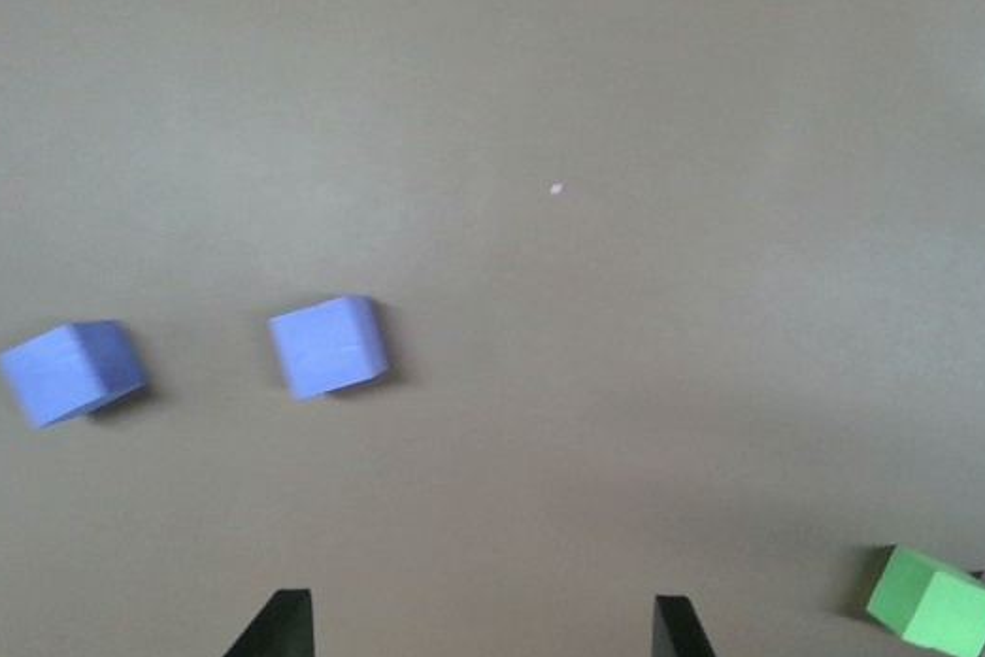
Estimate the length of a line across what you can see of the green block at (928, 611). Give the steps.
Real size ≈ 6.5 cm
Edge pixels: (913, 644), (949, 567)
Apparent size = sqrt((949 - 913)^2 + (644 - 567)^2) = 85 px
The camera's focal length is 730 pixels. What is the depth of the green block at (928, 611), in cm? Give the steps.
Depth = focal length * real size / apparent size = 730 * 6.5 / 85 = 55.8 cm
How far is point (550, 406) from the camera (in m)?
0.591
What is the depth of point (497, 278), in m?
0.580
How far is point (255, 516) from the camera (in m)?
0.601
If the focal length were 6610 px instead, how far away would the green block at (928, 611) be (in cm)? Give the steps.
Depth = focal length * real size / apparent size = 6610 * 6.5 / 85 = 505.5 cm
